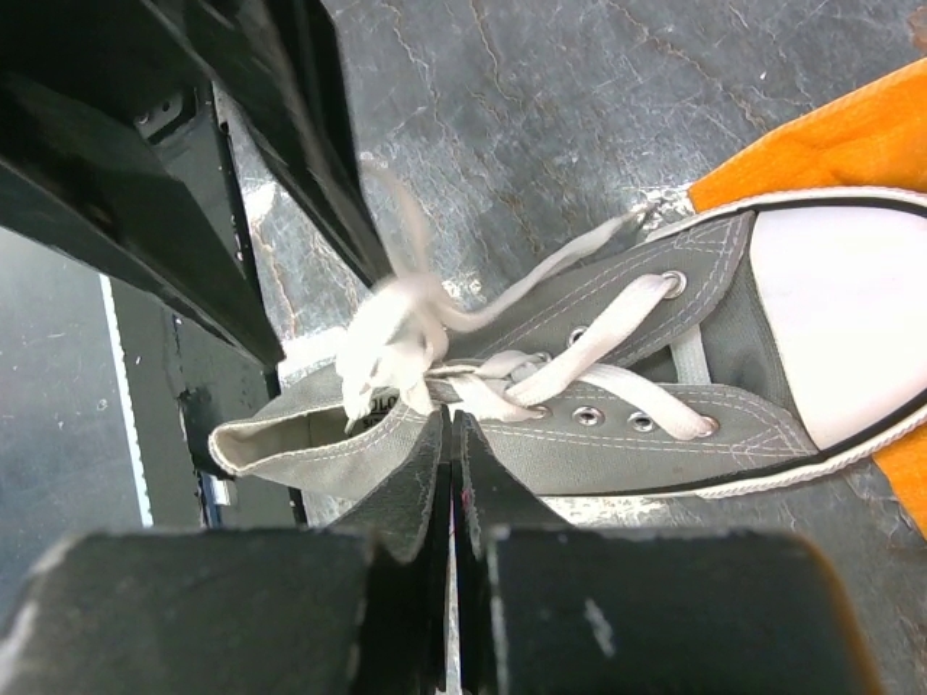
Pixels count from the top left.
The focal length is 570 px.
1. Of the two sideways gaps around the white toe cap at <837, 271>, is the gap to the left border the smaller one?
no
2. Sliding the camera sideways to centre the shoe, which way should it move, left or right?
right
3. For the shoe to come early in a sideways sweep across the picture, which side should the sweep start on, right or left?
right
4. Does the white toe cap at <837, 271> appear somewhere other than left of the photo's centre?
yes
